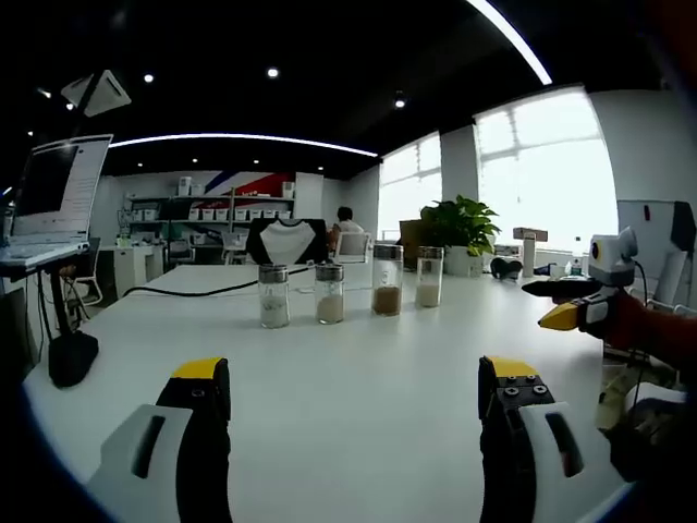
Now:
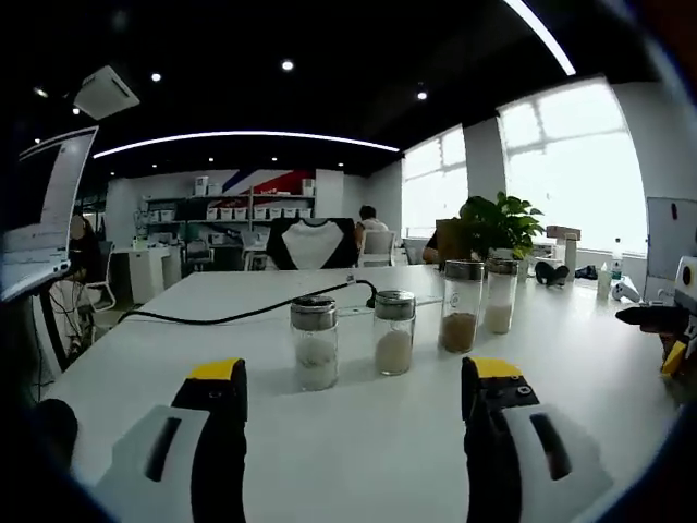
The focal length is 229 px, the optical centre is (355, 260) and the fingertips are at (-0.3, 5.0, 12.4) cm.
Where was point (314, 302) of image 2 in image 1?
[273, 266]
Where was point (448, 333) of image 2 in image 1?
[377, 300]
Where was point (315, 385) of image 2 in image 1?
[270, 324]
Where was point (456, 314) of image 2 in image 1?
[386, 287]
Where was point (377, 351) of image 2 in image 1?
[318, 308]
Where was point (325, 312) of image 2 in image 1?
[279, 270]
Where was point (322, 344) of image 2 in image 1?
[278, 297]
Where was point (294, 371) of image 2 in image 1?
[259, 320]
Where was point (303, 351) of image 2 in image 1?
[264, 300]
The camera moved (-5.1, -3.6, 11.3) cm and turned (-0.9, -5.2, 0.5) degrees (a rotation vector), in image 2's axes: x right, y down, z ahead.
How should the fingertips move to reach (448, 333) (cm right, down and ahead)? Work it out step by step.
Match in image 1: (377, 300)
Lens distortion: too large to triangulate
Depth: about 27.8 cm
Right of the camera: about 12.4 cm
Down from the camera: about 9.8 cm
From the fingertips = (right, down, depth) - fingertips = (12.4, 9.8, 27.8) - (-0.3, 5.0, 12.4) = (12.7, 4.8, 15.4) cm
Between the fingers? no
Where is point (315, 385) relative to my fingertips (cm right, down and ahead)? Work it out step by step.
Match in image 1: (270, 324)
Lens distortion: too large to triangulate
Depth: about 19.9 cm
Right of the camera: about -4.0 cm
Down from the camera: about 12.2 cm
From the fingertips = (right, down, depth) - fingertips = (-4.0, 12.2, 19.9) - (-0.3, 5.0, 12.4) = (-3.7, 7.2, 7.5) cm
Between the fingers? no
